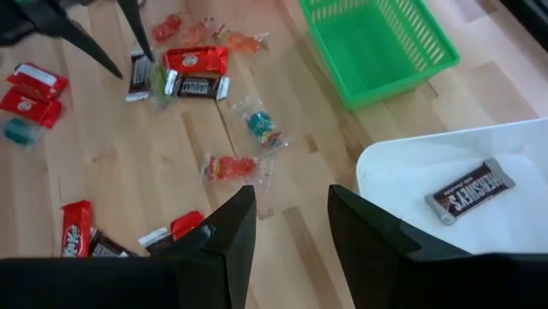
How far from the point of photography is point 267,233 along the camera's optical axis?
28.4cm

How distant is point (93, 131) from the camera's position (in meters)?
0.35

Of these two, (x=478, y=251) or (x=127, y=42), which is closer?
(x=478, y=251)

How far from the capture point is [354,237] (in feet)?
0.27

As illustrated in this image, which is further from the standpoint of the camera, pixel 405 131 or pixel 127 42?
pixel 127 42

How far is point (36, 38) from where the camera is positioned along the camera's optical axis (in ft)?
1.34

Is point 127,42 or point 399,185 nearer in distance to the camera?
point 399,185

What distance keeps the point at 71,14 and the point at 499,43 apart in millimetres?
573

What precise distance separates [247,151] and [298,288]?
0.15 m

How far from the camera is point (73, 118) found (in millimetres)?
356

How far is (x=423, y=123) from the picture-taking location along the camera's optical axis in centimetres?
29.7

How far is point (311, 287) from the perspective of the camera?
0.865 ft

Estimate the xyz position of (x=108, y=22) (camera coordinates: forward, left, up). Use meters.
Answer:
(0.399, 0.237, 0.188)

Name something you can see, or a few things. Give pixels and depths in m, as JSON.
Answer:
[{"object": "white bin", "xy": [402, 179], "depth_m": 0.277}, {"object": "green basket", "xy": [376, 43], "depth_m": 0.329}]

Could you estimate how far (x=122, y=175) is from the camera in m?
0.32

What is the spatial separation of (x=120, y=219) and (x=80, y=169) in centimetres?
8.5

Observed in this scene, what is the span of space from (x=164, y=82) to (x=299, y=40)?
0.18 meters

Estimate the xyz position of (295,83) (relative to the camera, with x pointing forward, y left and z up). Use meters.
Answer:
(0.330, -0.027, 0.082)
